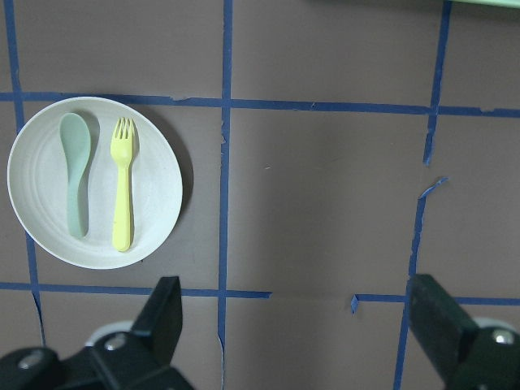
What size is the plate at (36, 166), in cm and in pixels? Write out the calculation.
Actual size ≈ 19.6 cm
Opposite edges: (8, 182), (181, 182)
Size in the image = 181 − 8 = 173 px
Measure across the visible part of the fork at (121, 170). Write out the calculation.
Actual size ≈ 15.5 cm
Opposite edges: (118, 250), (123, 118)
Size in the image = √((123 − 118)² + (250 − 118)²) = 132 px
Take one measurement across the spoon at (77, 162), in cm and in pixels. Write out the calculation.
Actual size ≈ 14.6 cm
Opposite edges: (73, 113), (83, 235)
Size in the image = √((83 − 73)² + (235 − 113)²) = 122 px
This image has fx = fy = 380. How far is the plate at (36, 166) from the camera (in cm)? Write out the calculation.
Distance = focal length × actual size ÷ size in the image = 380 × 19.6 ÷ 173 = 43.1 cm
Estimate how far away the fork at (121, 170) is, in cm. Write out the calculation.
Distance = focal length × actual size ÷ size in the image = 380 × 15.5 ÷ 132 = 44.6 cm
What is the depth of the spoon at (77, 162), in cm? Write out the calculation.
Distance = focal length × actual size ÷ size in the image = 380 × 14.6 ÷ 122 = 45.5 cm
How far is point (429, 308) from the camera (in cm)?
12.5
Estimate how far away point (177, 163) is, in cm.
43.3
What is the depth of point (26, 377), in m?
0.086
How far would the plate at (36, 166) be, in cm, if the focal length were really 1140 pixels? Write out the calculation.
Distance = focal length × actual size ÷ size in the image = 1140 × 19.6 ÷ 173 = 129.2 cm
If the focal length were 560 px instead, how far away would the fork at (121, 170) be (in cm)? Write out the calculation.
Distance = focal length × actual size ÷ size in the image = 560 × 15.5 ÷ 132 = 65.8 cm
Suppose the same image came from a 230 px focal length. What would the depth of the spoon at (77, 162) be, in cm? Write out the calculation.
Distance = focal length × actual size ÷ size in the image = 230 × 14.6 ÷ 122 = 27.5 cm
